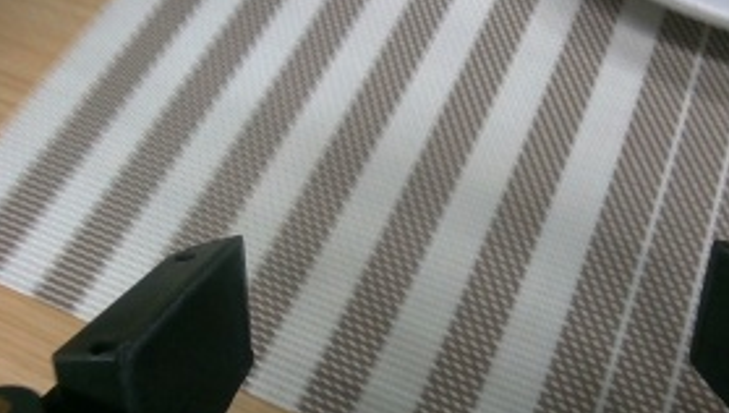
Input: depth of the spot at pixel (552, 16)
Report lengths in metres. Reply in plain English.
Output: 0.157 m or so.
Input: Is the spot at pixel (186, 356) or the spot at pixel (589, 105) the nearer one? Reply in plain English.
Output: The spot at pixel (186, 356), I think.
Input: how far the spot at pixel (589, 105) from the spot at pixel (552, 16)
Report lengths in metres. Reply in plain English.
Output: It comes to 0.031 m.
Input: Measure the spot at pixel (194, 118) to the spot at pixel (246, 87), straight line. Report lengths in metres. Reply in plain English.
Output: Somewhere around 0.016 m.
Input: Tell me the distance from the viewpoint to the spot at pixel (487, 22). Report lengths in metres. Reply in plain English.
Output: Its depth is about 0.159 m.
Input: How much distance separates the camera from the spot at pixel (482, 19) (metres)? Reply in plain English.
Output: Roughly 0.159 m.
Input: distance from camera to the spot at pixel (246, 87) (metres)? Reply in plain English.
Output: 0.157 m.
